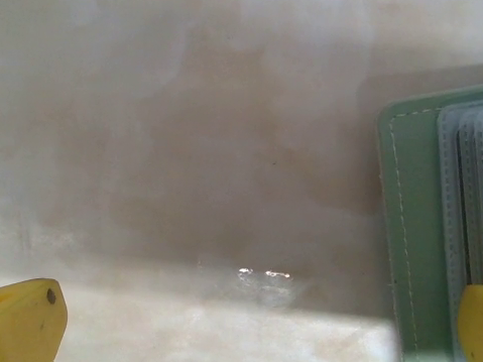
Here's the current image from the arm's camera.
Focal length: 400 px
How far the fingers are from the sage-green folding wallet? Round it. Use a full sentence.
The gap between the jaw tips and the sage-green folding wallet is about 5 cm.
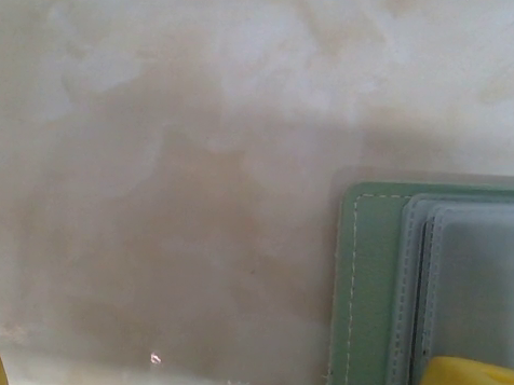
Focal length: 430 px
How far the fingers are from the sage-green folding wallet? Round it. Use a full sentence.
The gap between the jaw tips and the sage-green folding wallet is about 4 cm.
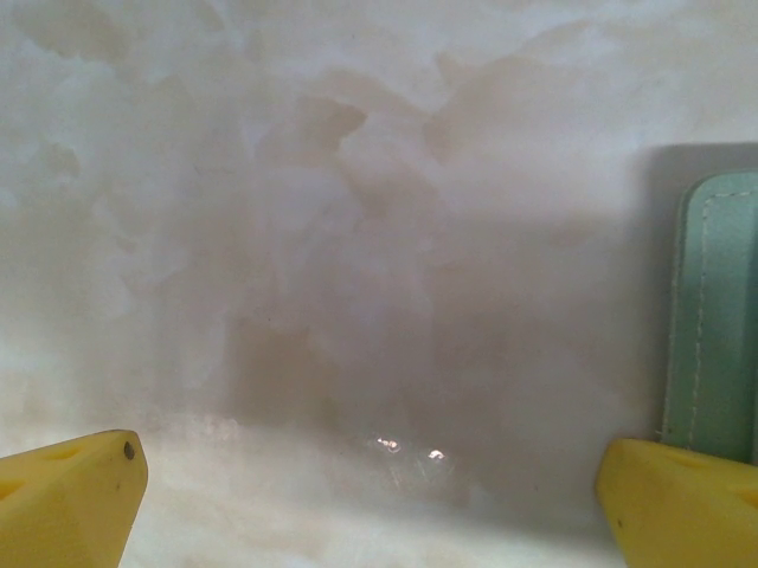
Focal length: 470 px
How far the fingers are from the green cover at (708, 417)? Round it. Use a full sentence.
The gap between the jaw tips and the green cover is about 6 cm.
